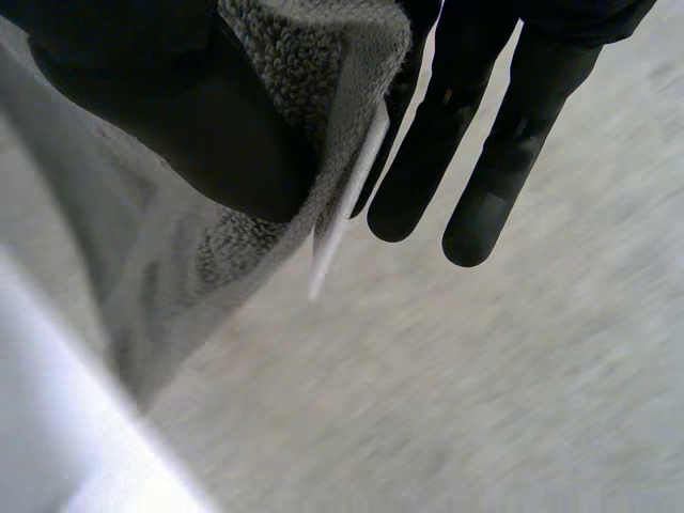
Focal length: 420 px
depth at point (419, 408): 560 millimeters
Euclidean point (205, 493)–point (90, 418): 186 millimeters
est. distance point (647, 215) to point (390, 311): 381 millimeters
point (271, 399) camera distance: 546 millimeters
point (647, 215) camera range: 576 millimeters
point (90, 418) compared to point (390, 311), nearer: point (90, 418)
